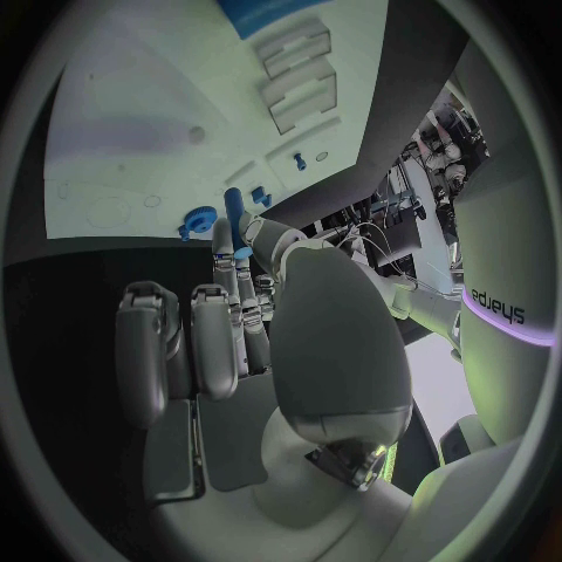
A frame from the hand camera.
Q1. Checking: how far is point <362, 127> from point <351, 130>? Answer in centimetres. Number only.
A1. 2.0

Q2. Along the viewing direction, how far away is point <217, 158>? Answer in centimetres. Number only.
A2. 16.1

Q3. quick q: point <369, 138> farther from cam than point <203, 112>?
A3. yes

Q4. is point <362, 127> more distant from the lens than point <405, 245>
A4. no

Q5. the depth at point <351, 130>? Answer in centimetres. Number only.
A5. 18.5

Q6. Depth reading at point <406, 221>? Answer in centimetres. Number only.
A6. 118.5

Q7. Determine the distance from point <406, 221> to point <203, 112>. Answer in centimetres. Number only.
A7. 175.1

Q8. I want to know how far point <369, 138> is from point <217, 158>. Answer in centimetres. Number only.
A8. 27.3

